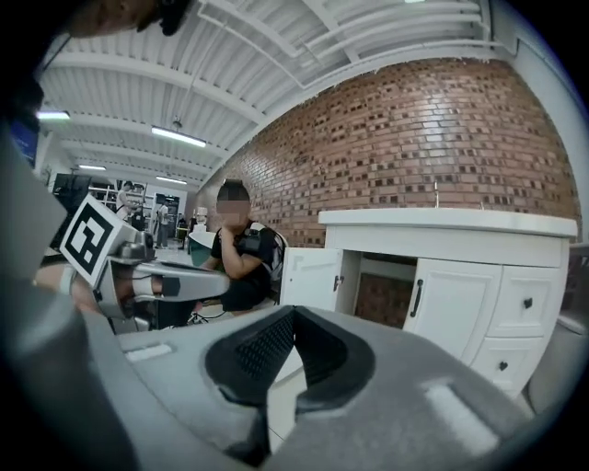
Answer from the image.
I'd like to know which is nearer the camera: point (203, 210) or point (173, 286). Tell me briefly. Point (173, 286), it seems.
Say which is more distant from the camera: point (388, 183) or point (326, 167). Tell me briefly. Point (326, 167), by depth.
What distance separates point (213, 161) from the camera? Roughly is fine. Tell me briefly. 3.5m or so.
